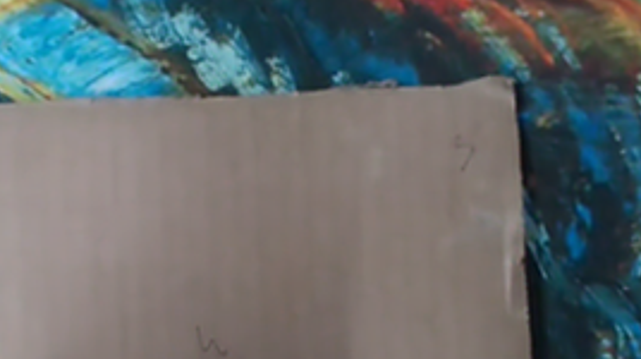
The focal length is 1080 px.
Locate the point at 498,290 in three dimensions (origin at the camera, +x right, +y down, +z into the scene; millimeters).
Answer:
(56, 35, 344)

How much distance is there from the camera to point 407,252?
344mm

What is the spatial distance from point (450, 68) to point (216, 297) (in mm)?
105

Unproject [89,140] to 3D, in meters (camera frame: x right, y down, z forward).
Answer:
(-0.074, -0.013, 0.344)

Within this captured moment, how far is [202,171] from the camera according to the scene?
1.130ft

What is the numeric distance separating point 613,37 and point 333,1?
0.090 m

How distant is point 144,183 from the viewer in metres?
0.343

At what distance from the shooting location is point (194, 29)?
1.152 feet

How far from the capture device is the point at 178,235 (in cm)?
34.2

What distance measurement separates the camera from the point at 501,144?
348mm

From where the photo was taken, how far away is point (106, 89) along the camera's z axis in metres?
0.350

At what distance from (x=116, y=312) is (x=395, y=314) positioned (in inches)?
3.51

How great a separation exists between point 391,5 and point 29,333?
0.156 m

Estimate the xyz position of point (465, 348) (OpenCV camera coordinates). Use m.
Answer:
(0.046, 0.053, 0.343)

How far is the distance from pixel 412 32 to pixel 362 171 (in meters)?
0.048

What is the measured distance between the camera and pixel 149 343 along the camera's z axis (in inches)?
13.33

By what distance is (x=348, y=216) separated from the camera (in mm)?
345
